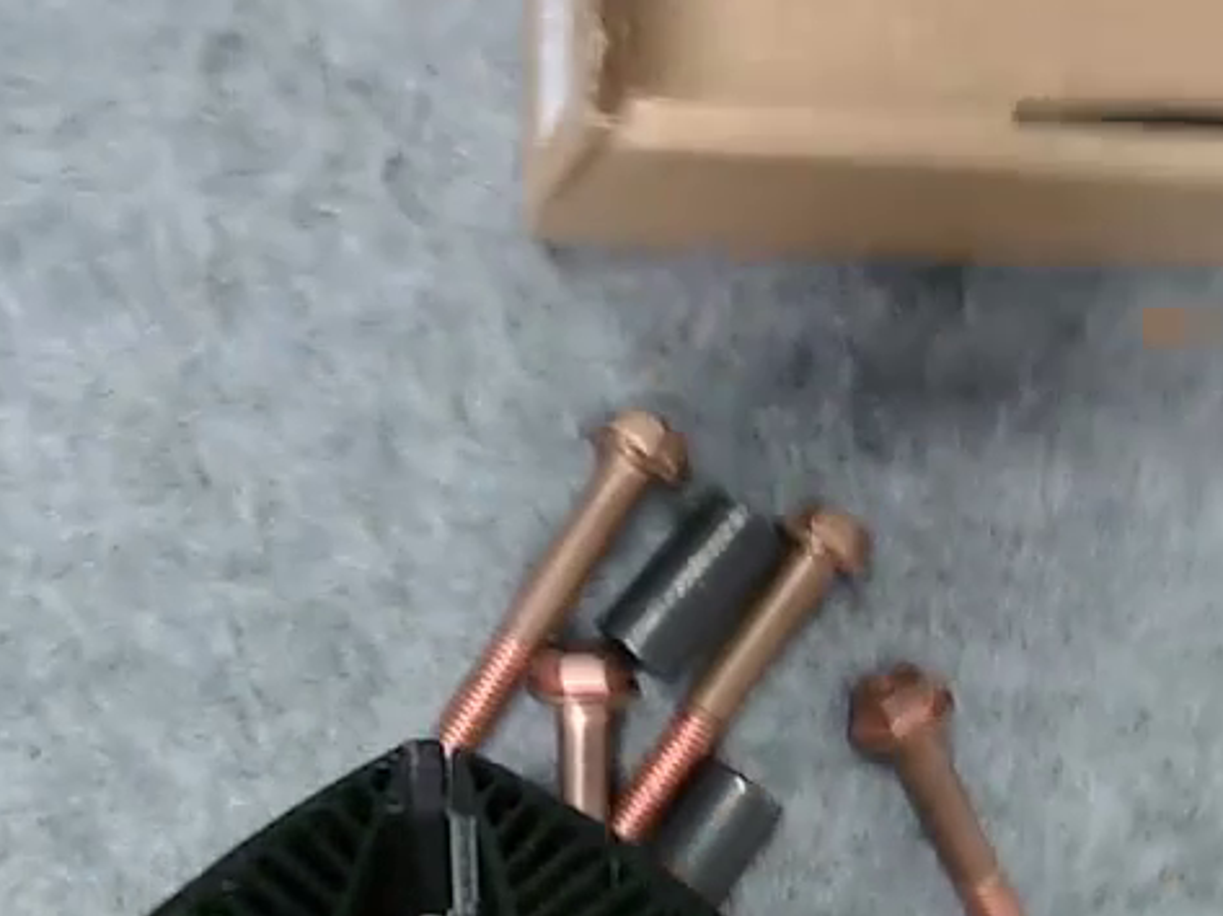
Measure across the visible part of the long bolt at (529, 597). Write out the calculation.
True size ≈ 6.8 cm
Opposite edges: (439, 716), (663, 421)
Size in the image = √((663 - 439)² + (716 - 421)²) = 370 px
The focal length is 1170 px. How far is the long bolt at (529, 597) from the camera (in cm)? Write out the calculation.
Distance from the camera = focal length · true size / size in the image = 1170 · 6.8 / 370 = 21.5 cm
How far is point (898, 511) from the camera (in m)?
0.23
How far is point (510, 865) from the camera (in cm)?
10.8
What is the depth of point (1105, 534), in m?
0.23
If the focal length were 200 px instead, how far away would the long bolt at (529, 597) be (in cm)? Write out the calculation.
Distance from the camera = focal length · true size / size in the image = 200 · 6.8 / 370 = 3.7 cm
